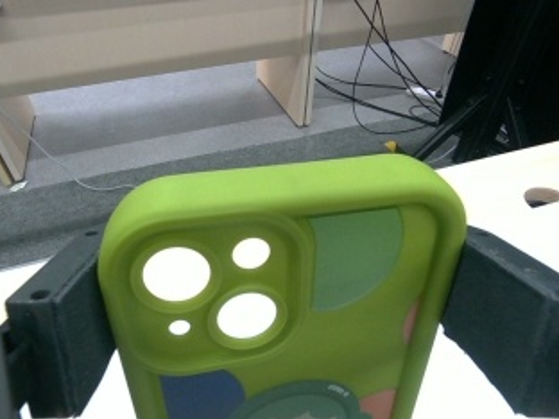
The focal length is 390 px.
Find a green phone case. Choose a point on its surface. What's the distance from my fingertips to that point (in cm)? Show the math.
Where the fingertips would meet: at (282, 241), depth ≈ 11.4 cm
Green phone case: at (282, 296), depth ≈ 7.2 cm
Ahead = object depth - fingertip depth = 7.2 - 11.4 = -4.2 cm
Right of the fingertips ≈ -0.4 cm
Down from the fingertips ≈ 0.8 cm
Distance = √(ahead² + right² + down²) = √((-4.2)² + (-0.4)² + 0.8²) = 4.3 cm
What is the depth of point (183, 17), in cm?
133.0
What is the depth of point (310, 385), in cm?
8.4
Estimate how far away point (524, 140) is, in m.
1.23
